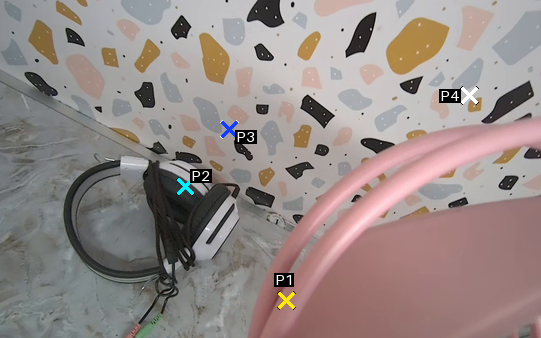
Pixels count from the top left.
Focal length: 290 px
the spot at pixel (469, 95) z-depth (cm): 40
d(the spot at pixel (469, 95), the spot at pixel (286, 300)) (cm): 44
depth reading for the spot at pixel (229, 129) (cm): 48
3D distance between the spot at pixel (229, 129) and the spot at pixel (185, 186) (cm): 14
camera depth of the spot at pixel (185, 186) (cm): 36
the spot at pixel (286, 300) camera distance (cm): 7
